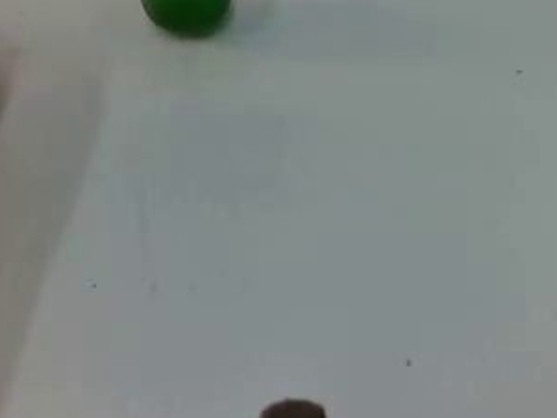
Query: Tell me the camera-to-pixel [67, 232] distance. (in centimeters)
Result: About 51.2 centimetres
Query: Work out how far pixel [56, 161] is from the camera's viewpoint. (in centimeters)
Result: About 54.0 centimetres
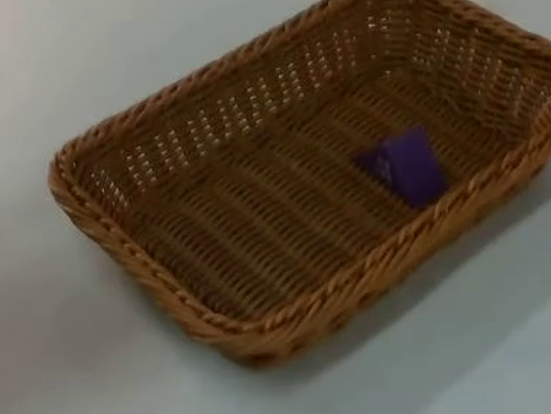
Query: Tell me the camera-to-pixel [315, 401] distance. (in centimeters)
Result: About 45.2 centimetres
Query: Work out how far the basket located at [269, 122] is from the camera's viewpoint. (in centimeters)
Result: About 60.3 centimetres
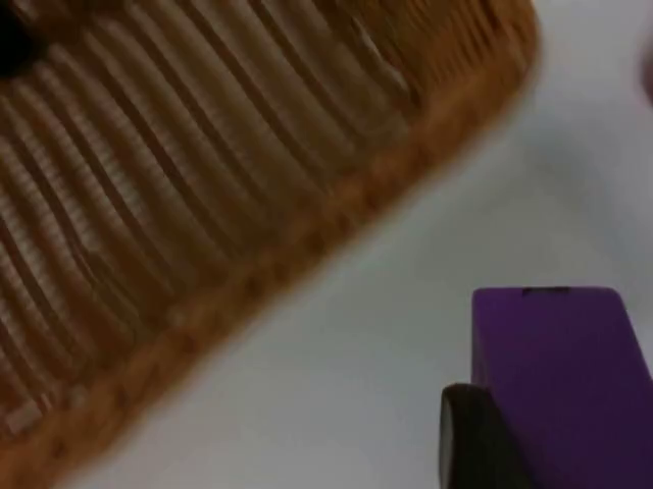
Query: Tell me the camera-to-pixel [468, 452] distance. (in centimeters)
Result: About 9.0 centimetres
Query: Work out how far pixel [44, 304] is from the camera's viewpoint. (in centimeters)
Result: About 37.4 centimetres
